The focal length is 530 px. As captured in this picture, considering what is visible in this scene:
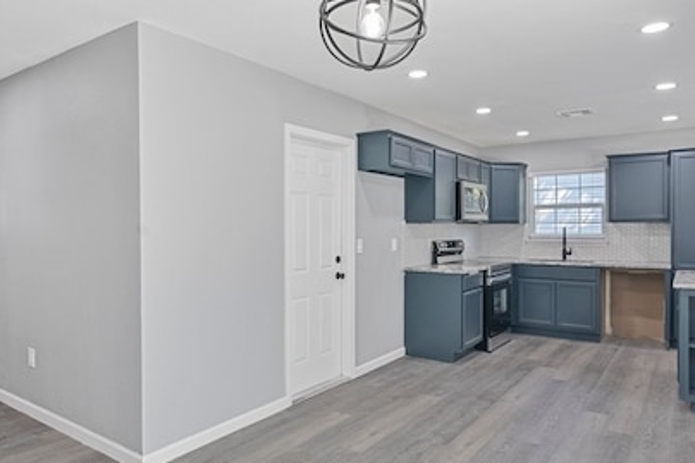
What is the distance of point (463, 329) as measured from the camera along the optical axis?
527cm

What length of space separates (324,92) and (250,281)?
5.71ft

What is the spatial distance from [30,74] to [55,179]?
34.2 inches

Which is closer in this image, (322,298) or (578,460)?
(578,460)

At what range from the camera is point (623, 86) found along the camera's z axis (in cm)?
453

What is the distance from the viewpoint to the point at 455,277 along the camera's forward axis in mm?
5279

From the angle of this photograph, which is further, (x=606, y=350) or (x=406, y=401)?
(x=606, y=350)

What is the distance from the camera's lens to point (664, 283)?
6.34 m

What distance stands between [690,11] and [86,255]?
372cm

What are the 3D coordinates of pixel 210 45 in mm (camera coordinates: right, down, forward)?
(-868, -1168, 3269)

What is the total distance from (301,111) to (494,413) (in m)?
2.66

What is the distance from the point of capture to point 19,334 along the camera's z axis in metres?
3.69

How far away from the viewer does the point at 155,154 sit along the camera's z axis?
294cm

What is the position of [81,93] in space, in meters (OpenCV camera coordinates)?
(-1.68, -0.86, 3.20)

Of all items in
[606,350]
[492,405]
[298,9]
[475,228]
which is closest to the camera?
[298,9]

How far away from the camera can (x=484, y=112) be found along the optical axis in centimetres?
546

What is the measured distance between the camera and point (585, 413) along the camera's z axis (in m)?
3.90

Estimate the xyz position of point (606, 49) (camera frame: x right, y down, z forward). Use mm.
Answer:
(1681, -1192, 3584)

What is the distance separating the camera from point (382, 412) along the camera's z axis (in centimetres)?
385

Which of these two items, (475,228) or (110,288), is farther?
(475,228)

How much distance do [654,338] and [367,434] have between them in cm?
467

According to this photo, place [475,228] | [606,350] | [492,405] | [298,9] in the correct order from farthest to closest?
[475,228] → [606,350] → [492,405] → [298,9]

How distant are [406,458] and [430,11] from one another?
2529mm
